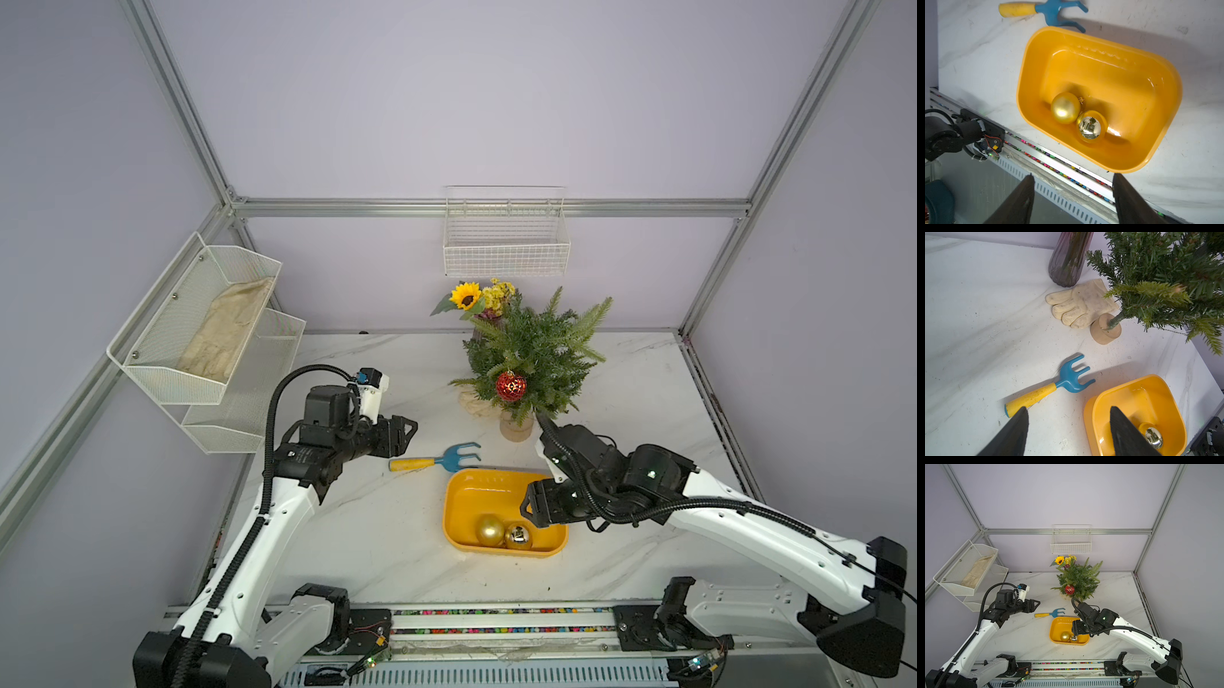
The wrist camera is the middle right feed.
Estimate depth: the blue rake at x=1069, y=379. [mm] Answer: 290 millimeters
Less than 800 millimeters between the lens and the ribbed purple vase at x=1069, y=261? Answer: Yes
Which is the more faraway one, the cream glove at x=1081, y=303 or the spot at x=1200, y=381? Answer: The spot at x=1200, y=381
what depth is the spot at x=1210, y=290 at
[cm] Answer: 13.4 centimeters
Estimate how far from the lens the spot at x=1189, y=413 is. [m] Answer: 0.432 meters
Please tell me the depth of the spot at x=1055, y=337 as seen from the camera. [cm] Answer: 33.5 centimeters
